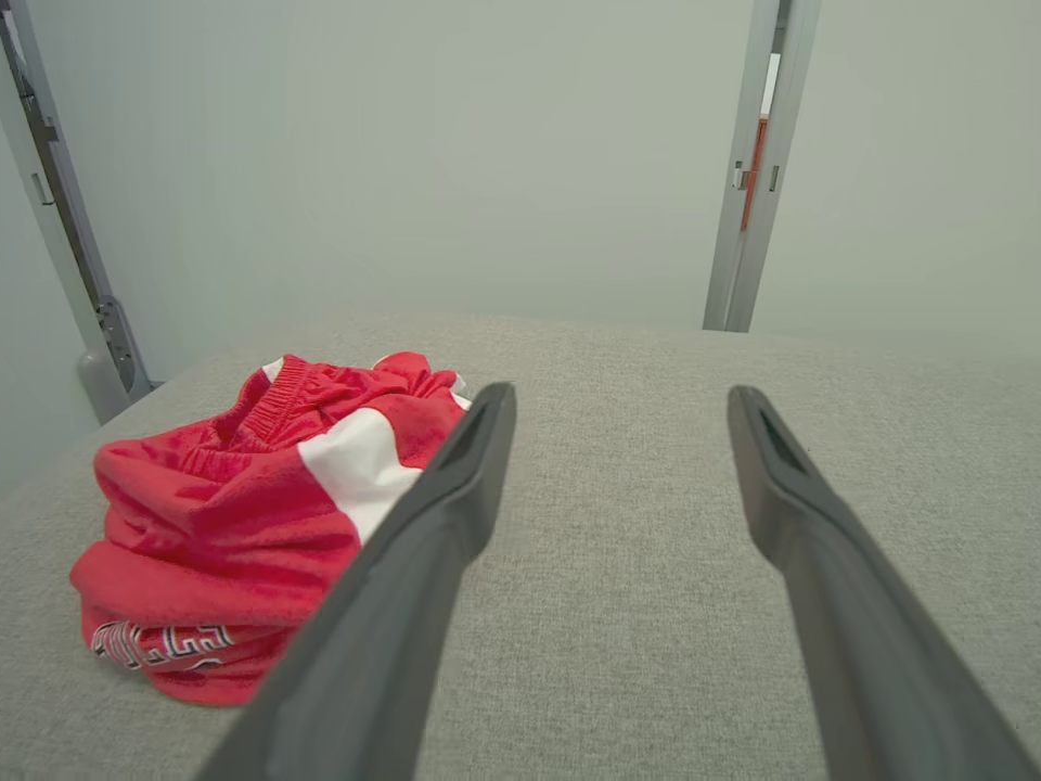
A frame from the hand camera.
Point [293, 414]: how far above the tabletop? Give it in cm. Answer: 2.6 cm
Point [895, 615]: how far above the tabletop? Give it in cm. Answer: 16.7 cm
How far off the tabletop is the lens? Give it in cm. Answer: 22.4 cm
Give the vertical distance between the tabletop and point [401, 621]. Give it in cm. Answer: 16.4 cm
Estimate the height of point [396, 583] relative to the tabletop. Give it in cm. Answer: 16.6 cm
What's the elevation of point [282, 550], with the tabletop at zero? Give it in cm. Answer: 5.2 cm
